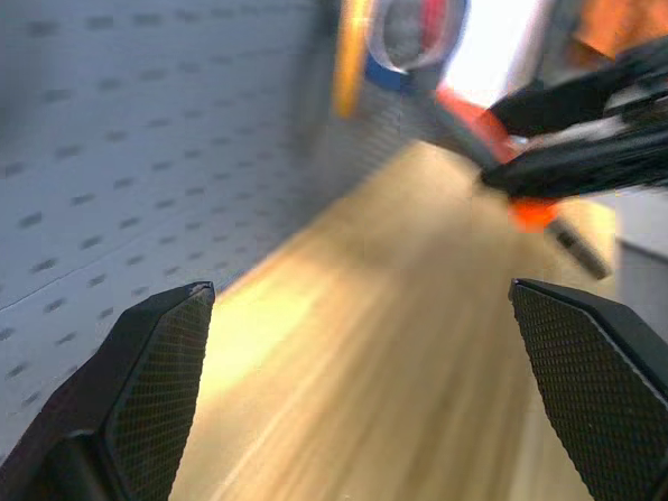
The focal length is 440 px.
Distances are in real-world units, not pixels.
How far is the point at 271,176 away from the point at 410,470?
0.25 meters

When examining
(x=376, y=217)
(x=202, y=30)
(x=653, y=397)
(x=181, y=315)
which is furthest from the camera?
(x=376, y=217)

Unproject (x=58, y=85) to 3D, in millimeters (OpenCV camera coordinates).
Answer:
(-123, -74, 194)

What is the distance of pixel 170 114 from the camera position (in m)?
0.26

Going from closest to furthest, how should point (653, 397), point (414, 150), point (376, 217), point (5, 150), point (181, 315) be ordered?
point (653, 397)
point (181, 315)
point (5, 150)
point (376, 217)
point (414, 150)

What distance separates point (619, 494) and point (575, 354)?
0.074 feet

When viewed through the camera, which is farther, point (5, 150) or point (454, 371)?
point (454, 371)

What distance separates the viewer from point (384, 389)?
30.4 centimetres

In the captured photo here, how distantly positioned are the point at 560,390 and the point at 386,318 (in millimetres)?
273

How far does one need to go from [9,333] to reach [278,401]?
15.7 cm

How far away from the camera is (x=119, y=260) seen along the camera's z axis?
272 millimetres

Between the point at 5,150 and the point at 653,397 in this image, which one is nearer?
the point at 653,397

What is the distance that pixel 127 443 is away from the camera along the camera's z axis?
6.1cm

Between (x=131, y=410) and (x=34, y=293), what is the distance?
0.21 metres

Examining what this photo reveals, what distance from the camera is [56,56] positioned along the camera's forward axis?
18.7cm

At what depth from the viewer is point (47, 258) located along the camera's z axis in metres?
0.23

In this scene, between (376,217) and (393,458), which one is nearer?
(393,458)

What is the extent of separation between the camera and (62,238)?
231mm

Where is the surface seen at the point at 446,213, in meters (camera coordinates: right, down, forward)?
(0.125, -0.041, 0.493)

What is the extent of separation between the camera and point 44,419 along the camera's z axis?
5.8 centimetres

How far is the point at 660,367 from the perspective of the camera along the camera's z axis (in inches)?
2.52

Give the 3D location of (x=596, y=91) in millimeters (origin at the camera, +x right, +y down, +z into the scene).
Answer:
(147, -89, 246)
